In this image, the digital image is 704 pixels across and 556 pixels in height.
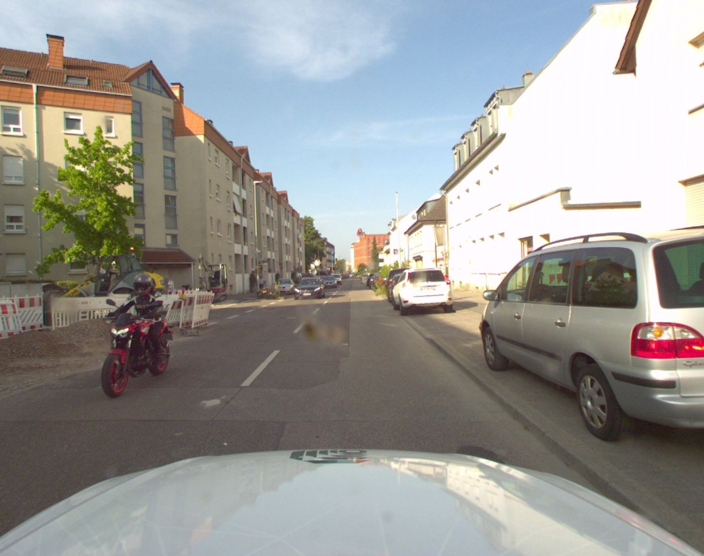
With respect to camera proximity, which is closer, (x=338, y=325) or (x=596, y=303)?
(x=596, y=303)

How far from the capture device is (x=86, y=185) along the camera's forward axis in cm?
2366

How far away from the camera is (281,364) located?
787 centimetres

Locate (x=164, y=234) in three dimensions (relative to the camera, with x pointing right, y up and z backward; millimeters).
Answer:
(-13387, 3052, -32647)

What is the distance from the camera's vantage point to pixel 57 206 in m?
22.0

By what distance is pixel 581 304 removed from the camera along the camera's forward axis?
14.1 feet

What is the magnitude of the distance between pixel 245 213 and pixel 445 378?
1678 inches

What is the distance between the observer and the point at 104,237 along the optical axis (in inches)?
959

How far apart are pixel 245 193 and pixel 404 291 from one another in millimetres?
33713

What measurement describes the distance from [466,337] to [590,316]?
242 inches

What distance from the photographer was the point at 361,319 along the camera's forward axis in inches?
626

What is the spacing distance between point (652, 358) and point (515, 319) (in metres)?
2.22

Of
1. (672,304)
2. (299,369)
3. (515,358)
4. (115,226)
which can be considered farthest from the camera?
(115,226)

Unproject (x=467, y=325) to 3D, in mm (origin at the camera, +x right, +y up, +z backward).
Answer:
(2994, -1218, -12495)

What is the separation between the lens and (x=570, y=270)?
4.43 m

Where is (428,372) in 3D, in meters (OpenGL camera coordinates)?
(1.14, -1.41, -7.21)

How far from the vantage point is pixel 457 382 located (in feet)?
21.9

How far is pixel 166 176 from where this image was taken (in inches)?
1351

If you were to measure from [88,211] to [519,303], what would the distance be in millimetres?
22921

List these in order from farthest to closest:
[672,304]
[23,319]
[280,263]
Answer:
[280,263] > [23,319] > [672,304]

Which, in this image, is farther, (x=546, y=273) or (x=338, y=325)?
(x=338, y=325)

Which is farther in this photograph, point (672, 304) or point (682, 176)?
point (682, 176)

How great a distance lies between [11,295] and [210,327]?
6.30 m
